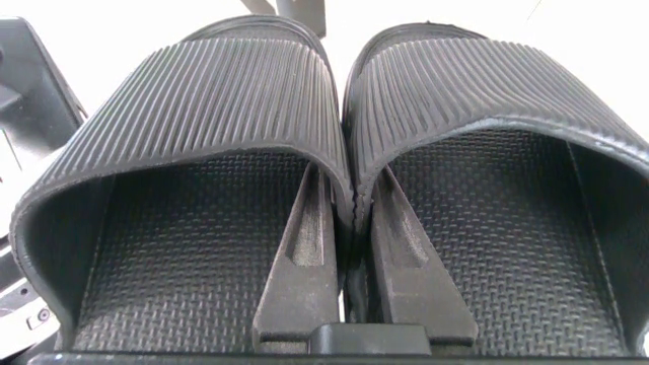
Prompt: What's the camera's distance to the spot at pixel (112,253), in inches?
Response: 3.9 in

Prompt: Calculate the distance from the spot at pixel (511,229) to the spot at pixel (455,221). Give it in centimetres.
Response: 1.8 cm

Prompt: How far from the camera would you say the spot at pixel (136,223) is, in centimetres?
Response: 10.5 cm

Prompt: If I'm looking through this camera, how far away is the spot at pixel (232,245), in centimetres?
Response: 10.5 cm

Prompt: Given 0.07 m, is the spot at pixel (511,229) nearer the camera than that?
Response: No

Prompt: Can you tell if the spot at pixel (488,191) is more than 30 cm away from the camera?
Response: No

